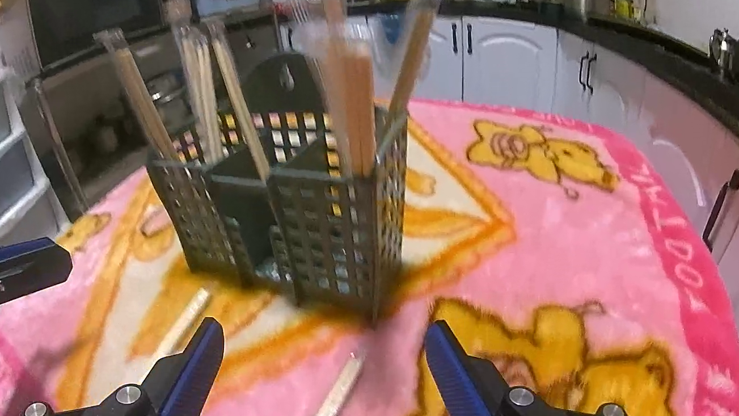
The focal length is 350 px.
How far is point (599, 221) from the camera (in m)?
0.27
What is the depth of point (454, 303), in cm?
22.9
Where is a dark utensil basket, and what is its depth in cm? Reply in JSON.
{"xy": [313, 234], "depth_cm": 20.5}
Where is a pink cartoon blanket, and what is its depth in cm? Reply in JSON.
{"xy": [547, 242], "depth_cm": 26.2}
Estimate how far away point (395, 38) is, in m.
1.23
